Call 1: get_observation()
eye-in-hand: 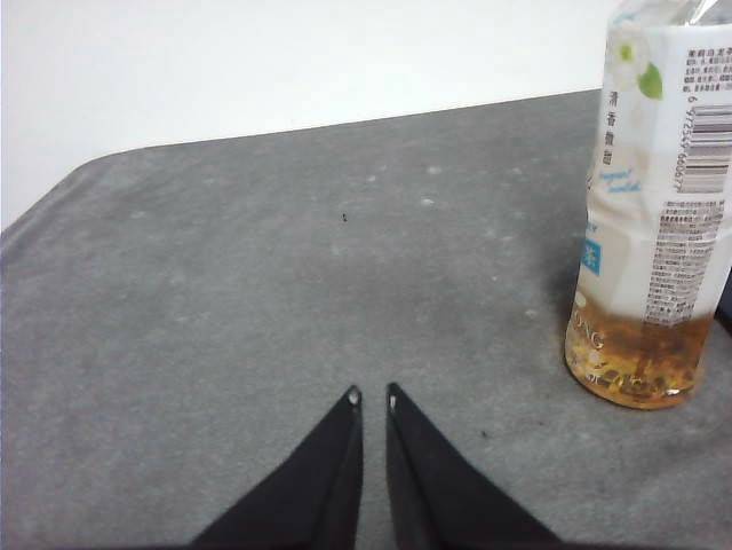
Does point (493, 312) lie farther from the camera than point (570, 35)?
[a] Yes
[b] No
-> b
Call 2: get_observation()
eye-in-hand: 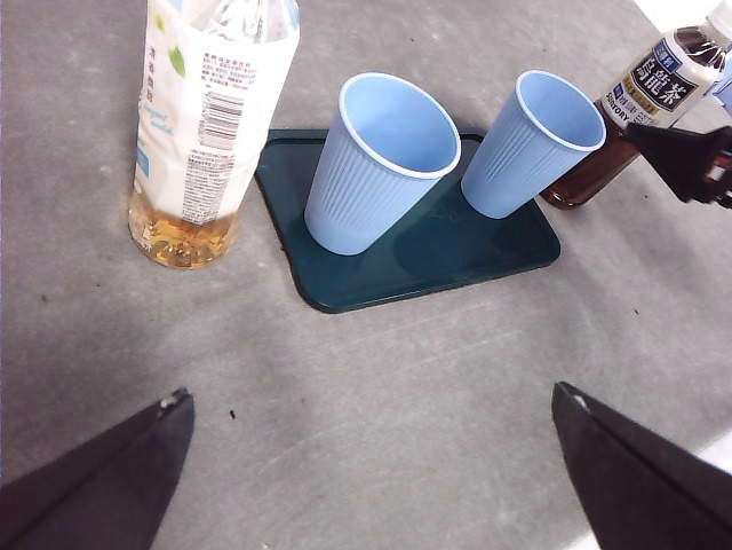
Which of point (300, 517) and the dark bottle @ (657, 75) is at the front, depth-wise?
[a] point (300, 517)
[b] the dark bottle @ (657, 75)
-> a
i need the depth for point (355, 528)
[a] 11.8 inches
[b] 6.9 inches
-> a
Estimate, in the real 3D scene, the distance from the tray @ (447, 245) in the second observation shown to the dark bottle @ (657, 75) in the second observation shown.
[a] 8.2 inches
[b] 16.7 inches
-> a
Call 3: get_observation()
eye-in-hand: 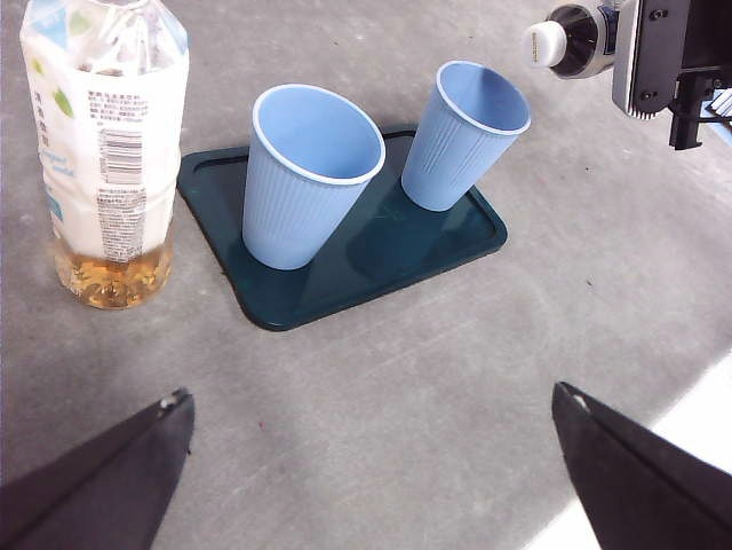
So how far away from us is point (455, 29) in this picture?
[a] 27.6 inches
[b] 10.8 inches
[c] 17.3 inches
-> a
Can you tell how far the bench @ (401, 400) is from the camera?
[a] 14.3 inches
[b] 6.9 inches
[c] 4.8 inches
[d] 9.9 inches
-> a
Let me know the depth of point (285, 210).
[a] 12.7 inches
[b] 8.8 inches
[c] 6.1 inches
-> a
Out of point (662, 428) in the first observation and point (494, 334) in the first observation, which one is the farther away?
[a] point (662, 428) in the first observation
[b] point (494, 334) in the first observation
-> b
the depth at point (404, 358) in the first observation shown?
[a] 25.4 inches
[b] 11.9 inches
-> b
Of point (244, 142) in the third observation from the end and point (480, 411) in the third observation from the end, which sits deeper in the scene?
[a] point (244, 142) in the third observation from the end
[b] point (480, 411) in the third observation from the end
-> a
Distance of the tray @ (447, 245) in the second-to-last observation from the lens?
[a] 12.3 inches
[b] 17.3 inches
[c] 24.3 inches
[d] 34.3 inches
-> b
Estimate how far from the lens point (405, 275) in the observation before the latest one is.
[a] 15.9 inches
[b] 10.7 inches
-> a
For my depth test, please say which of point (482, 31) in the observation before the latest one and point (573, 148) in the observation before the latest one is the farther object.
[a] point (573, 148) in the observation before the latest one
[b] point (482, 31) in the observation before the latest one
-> b
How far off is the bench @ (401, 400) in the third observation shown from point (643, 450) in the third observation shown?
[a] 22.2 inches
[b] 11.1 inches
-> b
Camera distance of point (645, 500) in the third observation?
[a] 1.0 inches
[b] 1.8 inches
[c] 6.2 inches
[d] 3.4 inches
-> d
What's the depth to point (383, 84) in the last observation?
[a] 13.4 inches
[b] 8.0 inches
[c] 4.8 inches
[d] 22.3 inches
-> d
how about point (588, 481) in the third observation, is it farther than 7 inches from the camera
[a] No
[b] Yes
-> a
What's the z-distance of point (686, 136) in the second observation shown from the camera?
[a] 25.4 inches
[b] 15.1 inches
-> b
